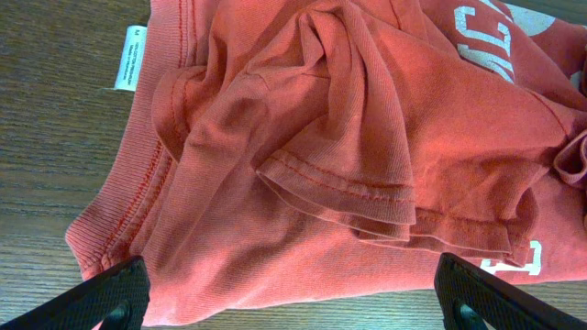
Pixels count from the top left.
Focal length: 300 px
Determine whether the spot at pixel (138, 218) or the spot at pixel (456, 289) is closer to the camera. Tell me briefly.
The nearer one is the spot at pixel (456, 289).
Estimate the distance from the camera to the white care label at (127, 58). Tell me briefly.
Depth: 0.148 m.
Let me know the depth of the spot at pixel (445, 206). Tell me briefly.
The camera is 0.155 m from the spot at pixel (445, 206).
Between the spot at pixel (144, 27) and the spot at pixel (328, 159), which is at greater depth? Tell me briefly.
I think the spot at pixel (144, 27).
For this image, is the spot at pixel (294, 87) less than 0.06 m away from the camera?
no
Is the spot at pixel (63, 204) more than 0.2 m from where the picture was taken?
no
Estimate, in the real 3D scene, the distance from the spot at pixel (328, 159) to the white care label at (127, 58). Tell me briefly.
It's about 0.113 m.
